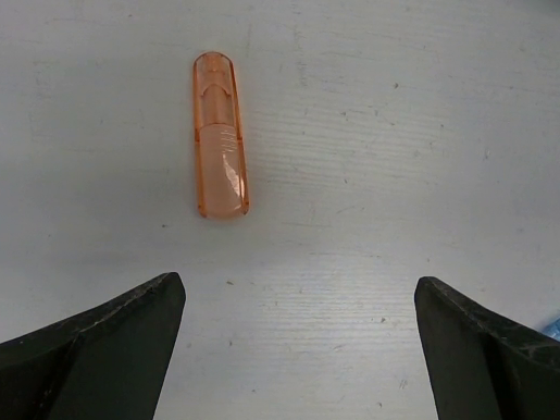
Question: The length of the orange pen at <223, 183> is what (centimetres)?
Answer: 8.5 cm.

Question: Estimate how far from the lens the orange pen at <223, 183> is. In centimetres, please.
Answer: 22.1 cm.

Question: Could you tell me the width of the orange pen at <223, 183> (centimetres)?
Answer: 2.4 cm.

